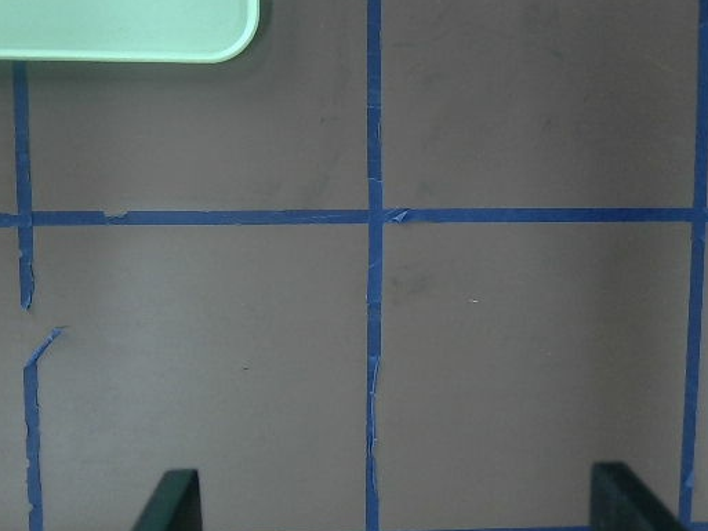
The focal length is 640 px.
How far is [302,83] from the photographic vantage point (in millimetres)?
442

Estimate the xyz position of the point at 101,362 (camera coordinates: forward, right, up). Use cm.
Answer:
(45.3, -17.9, -6.9)

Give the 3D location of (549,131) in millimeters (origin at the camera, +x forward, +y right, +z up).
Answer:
(456, 139, 95)

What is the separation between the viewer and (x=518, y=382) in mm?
473

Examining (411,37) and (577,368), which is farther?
(577,368)

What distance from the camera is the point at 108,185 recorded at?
441 mm

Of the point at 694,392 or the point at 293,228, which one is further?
the point at 694,392

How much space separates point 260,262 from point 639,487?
346mm

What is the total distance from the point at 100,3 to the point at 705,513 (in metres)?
0.575

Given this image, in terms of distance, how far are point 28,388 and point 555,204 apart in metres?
0.398

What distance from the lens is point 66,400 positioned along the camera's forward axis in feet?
1.491

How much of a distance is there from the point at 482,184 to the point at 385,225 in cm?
7.5

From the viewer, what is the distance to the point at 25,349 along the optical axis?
449 mm

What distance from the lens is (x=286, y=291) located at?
17.95 inches

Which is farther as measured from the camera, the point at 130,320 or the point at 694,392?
the point at 694,392

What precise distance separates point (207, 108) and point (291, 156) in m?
0.067

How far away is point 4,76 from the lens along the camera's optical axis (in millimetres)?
429

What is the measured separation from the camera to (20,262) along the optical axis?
0.443 m

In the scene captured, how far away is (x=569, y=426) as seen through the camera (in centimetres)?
47.9

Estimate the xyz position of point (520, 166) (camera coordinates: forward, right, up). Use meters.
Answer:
(0.457, 0.119, 0.071)

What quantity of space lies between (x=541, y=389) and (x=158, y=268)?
291mm
